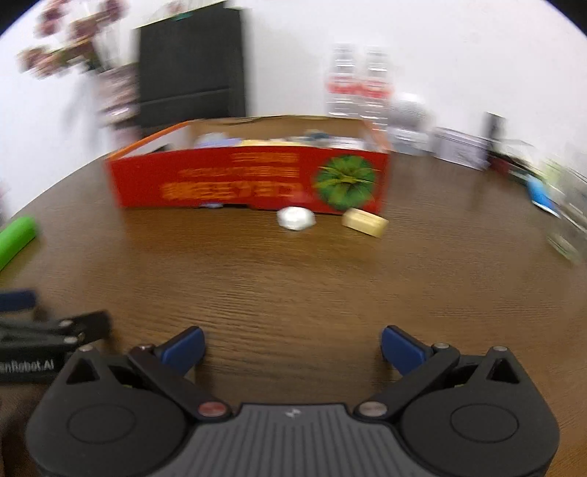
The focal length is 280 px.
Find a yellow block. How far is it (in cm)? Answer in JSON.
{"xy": [364, 222], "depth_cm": 24.4}
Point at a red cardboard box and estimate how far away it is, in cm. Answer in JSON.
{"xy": [220, 180], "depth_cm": 26.8}
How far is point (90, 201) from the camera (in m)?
0.346
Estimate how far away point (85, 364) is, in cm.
6.7
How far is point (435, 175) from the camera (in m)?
0.403
